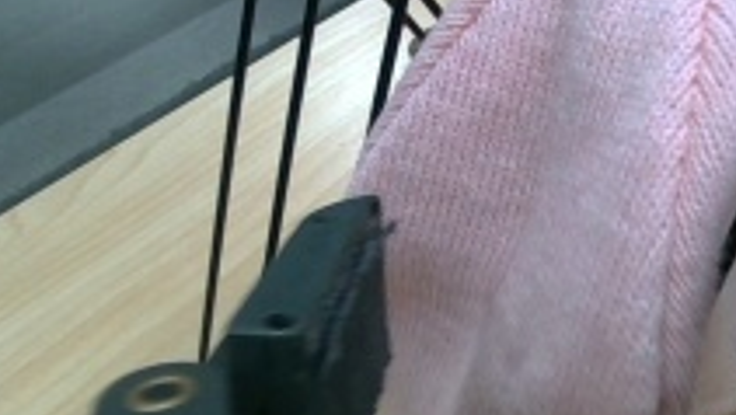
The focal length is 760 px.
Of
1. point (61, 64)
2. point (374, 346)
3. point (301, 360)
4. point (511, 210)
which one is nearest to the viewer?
point (301, 360)

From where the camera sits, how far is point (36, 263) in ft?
1.254

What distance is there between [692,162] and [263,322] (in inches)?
2.65

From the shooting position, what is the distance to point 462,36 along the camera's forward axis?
0.429 ft

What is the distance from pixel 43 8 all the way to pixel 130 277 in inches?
62.84

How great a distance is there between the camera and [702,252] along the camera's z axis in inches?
4.09

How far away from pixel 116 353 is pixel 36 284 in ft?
0.215

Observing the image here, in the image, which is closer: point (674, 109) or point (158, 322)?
point (674, 109)

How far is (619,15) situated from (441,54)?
33mm

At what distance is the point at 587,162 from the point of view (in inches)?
4.60

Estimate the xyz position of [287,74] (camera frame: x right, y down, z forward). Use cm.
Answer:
(-4.4, -7.7, 45.4)

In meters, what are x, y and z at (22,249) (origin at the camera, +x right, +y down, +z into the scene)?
(-0.162, 0.020, 0.392)

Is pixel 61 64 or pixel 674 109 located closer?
pixel 674 109

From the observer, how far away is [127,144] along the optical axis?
17.09 inches

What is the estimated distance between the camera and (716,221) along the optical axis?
0.097 m

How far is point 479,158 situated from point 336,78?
0.331 meters

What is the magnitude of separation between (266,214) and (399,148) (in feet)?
0.848

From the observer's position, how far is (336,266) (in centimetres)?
8.7

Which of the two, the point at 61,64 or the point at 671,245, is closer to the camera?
the point at 671,245

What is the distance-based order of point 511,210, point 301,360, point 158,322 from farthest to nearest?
point 158,322, point 511,210, point 301,360

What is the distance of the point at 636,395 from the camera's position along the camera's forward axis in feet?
0.353

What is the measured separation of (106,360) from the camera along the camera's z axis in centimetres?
33.4

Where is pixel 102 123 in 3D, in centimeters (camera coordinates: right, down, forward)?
(-46.6, -15.1, 144.7)
